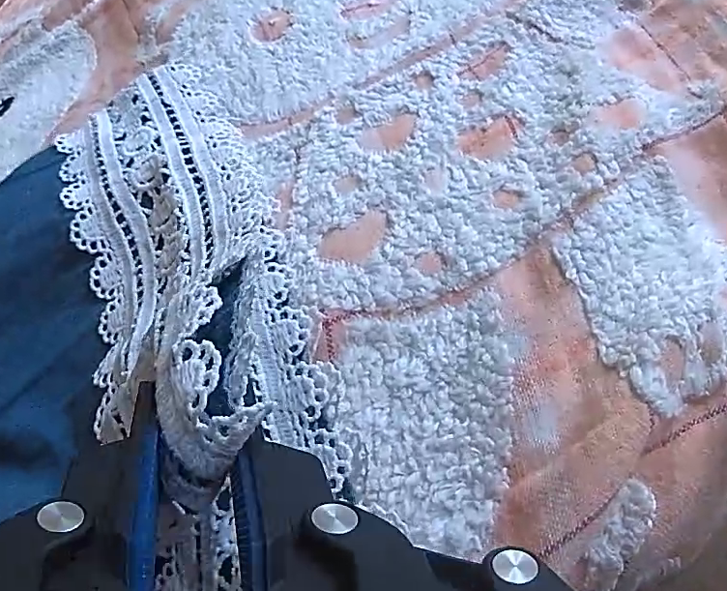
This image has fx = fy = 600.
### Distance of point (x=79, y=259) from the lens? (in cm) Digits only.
20.1

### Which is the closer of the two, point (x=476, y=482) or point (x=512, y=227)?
point (x=476, y=482)

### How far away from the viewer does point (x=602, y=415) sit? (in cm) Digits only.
12.6

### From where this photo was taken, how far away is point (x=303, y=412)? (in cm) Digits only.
14.5

